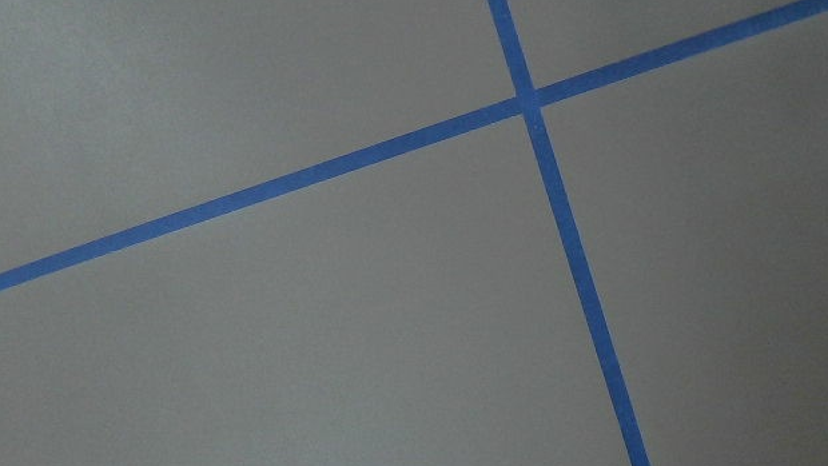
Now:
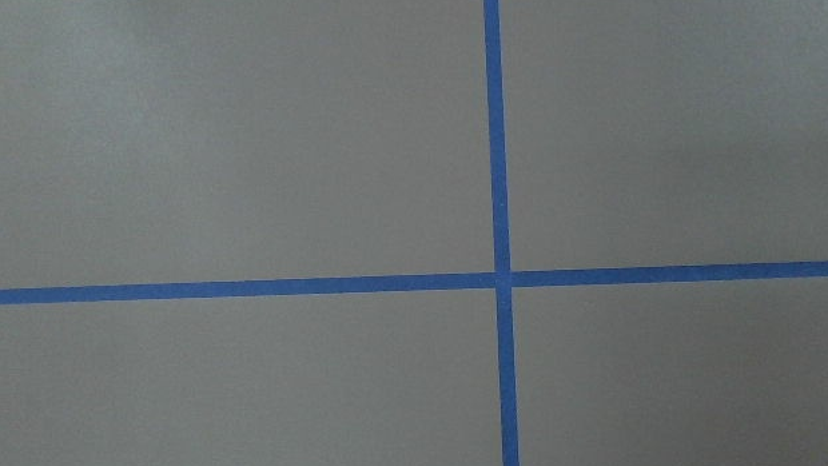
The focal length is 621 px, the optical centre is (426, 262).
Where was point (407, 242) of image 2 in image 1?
[411, 91]
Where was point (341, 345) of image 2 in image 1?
[373, 225]
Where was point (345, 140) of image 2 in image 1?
out of view
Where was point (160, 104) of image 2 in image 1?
[95, 21]
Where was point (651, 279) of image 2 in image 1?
[695, 51]
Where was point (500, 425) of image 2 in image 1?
[566, 260]
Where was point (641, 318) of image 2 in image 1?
[694, 98]
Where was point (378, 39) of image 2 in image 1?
out of view
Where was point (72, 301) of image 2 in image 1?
[80, 261]
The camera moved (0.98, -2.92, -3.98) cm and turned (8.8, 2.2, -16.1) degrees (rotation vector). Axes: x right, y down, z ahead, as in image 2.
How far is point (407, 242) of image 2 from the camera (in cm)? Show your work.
In image 1: (411, 91)
Lens distortion: small
With the camera's turn undone = (411, 91) rotated by (-8.8, -2.2, 16.1) degrees = (422, 188)
Shift in y = 188 - 242 = -54 px
Pixels from centre = 188 - 262 = -74 px
Depth = (focal length * move down - pixels from centre * move ahead) / shift = (621 * (-2.92) - (-74) * (-3.98)) / (-54) = (-1813.32 - 294.52) / (-54) = -2107.84 / (-54) = 39.0 cm
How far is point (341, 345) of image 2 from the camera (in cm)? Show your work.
In image 1: (373, 225)
Lens distortion: small
With the camera's turn undone = (373, 225) rotated by (-8.8, -2.2, 16.1) degrees = (348, 303)
Shift in y = 303 - 345 = -42 px
Pixels from centre = 303 - 262 = 41 px
Depth = (focal length * move down - pixels from centre * move ahead) / shift = (621 * (-2.92) - 41 * (-3.98)) / (-42) = (-1813.32 - (-163.18)) / (-42) = -1650.14 / (-42) = 39.3 cm
